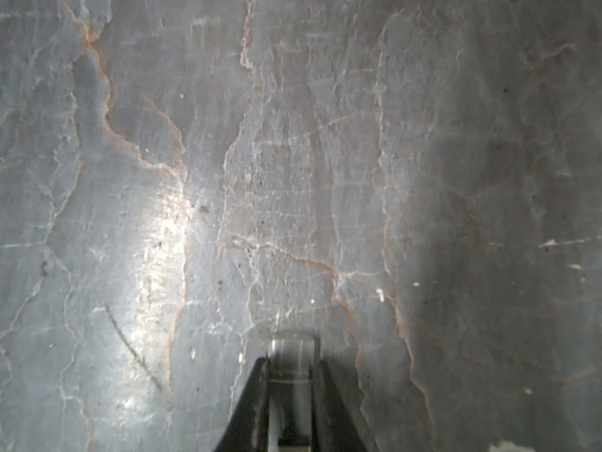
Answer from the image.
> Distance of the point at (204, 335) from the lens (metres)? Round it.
It's roughly 0.09 metres from the lens.
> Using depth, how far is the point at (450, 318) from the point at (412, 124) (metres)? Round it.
That's roughly 0.07 metres.
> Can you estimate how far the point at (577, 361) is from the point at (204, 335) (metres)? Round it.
They're about 0.14 metres apart.
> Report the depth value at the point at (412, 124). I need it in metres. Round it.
The depth is 0.10 metres.
